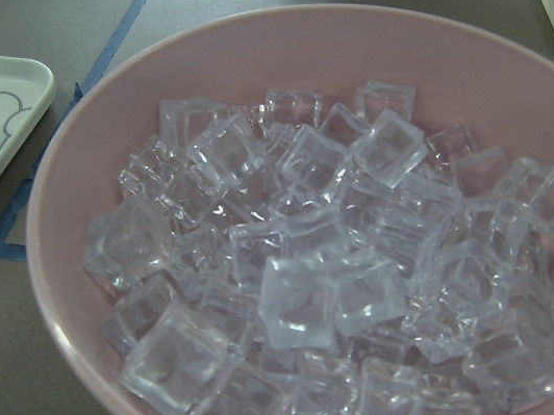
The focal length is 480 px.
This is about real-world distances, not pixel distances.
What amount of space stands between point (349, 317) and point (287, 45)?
0.131 meters

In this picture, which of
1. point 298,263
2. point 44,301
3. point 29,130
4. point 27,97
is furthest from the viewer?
point 27,97

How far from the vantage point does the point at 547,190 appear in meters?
0.187

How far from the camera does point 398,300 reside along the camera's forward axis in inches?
6.74

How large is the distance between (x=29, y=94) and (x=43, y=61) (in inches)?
1.56

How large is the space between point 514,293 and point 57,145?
170 millimetres

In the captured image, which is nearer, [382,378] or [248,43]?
[382,378]

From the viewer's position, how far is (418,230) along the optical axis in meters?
0.190

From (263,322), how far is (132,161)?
9.3 cm

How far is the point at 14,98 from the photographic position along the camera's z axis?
33.2cm

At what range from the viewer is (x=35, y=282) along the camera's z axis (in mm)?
132

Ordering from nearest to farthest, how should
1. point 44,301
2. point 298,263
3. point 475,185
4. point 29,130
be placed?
point 44,301, point 298,263, point 475,185, point 29,130

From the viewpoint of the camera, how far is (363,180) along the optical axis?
206 mm

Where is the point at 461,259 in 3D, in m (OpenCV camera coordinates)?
(0.069, 0.019, 0.178)

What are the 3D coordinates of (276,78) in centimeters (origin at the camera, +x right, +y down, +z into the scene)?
(0.0, -6.2, 23.6)

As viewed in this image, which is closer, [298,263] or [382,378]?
[382,378]

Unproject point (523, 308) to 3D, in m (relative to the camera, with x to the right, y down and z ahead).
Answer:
(0.085, 0.035, 0.164)

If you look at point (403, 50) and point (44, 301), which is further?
point (403, 50)

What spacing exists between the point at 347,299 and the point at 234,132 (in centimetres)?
8.9

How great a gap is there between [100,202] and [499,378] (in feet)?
0.504

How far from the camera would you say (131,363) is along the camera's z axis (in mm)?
136

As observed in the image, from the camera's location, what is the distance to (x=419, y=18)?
0.207m

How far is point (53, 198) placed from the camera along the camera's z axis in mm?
159
